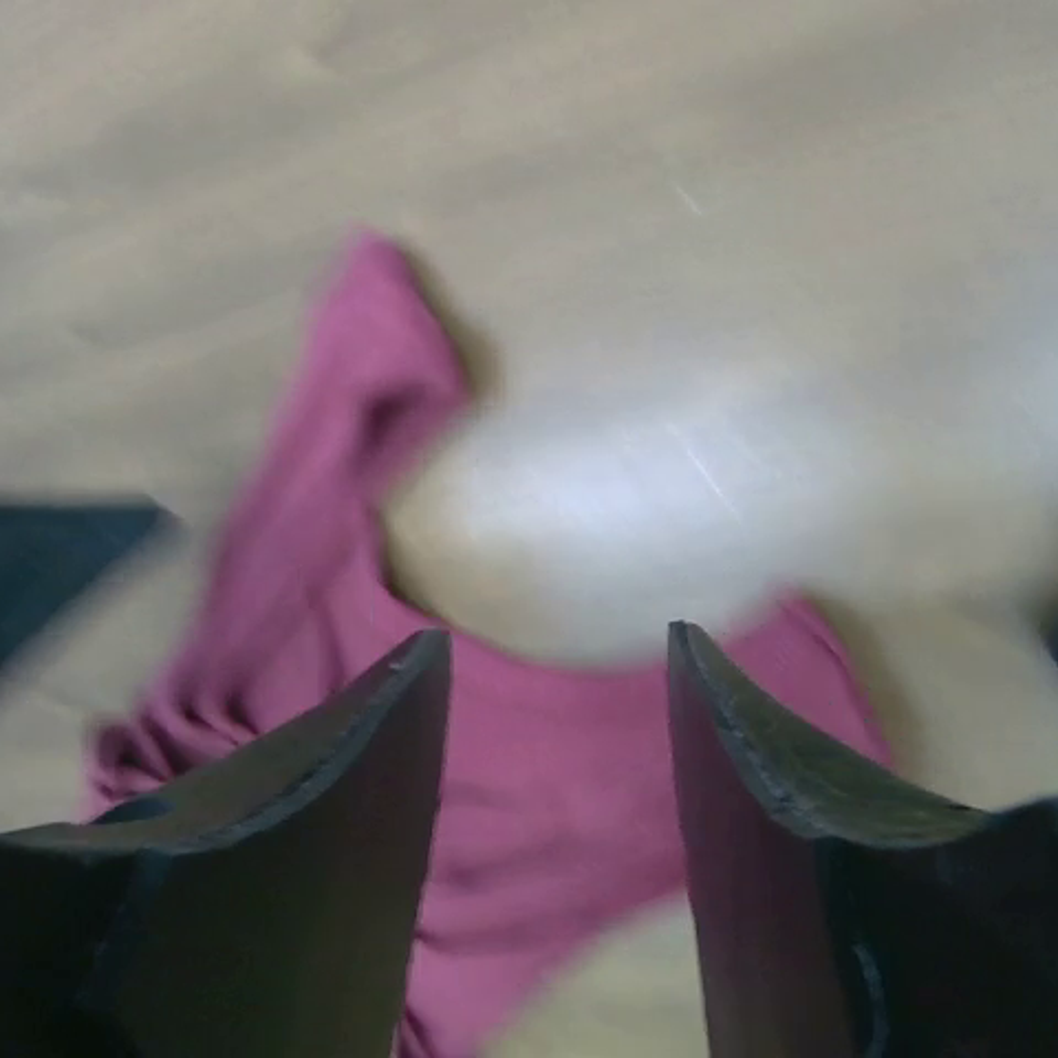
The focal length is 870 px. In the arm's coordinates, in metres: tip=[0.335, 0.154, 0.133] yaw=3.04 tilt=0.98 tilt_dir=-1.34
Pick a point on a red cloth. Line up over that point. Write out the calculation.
Red cloth: pixel (554, 832)
Where the gripper would land: (734, 612)
Error right in the picture: about -0.056 m
Error up in the picture: about -0.067 m
Picture right, in the arm's axes = (cos(yaw), sin(yaw)) = (cos(3.04), sin(3.04)) = (-0.995, 0.101)
Picture up, in the arm's axes = (-sin(yaw), cos(yaw)) = (-0.101, -0.995)
Move = error right * picture right + error up * picture up = -0.056 * (-0.995, 0.101) + (-0.067) * (-0.101, -0.995) = (0.062, 0.061) m
Goal = tip + move = (0.335, 0.154) + (0.062, 0.061) = (0.397, 0.215) m
Distance to move = sqrt(0.062^2 + 0.061^2) = 0.087 m
Lined up to begin with (within 0.02 m)? 0.087 >= 0.02, so no
